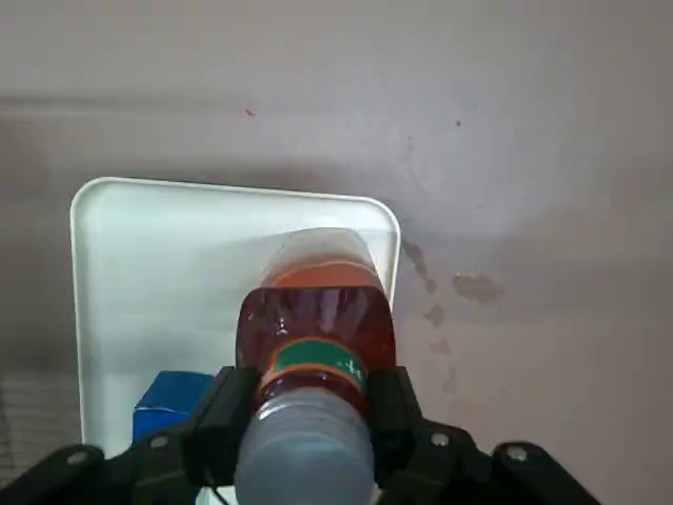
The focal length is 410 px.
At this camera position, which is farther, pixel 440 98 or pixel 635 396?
pixel 635 396

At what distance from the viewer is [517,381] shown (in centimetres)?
37.8

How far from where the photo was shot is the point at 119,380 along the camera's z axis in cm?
36.1

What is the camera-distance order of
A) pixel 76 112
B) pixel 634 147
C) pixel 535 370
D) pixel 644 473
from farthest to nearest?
pixel 644 473 > pixel 535 370 > pixel 634 147 > pixel 76 112

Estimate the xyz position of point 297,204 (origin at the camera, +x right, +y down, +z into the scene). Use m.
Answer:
(-0.035, -0.043, 0.334)

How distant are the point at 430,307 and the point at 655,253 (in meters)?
0.205

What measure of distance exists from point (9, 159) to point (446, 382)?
0.411 metres

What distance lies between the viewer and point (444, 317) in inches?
14.21

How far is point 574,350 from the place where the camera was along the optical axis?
0.373 metres

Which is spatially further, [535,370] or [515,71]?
[535,370]

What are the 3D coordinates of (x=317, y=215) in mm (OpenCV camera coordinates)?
(-19, -34, 336)

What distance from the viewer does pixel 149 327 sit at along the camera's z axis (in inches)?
13.84

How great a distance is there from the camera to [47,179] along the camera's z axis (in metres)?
0.323

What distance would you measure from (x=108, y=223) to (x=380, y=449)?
12.17 inches

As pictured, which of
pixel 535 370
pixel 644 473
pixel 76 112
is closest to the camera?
pixel 76 112

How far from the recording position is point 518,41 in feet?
1.033

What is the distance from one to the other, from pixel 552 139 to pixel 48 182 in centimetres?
41.0

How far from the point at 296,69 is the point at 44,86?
0.192 m

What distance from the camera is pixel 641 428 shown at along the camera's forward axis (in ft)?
1.293

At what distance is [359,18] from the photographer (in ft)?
1.007

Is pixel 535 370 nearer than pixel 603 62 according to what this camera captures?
No

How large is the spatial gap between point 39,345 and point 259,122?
10.73 inches

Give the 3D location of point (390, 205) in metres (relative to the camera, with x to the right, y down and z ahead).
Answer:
(0.042, -0.042, 0.338)
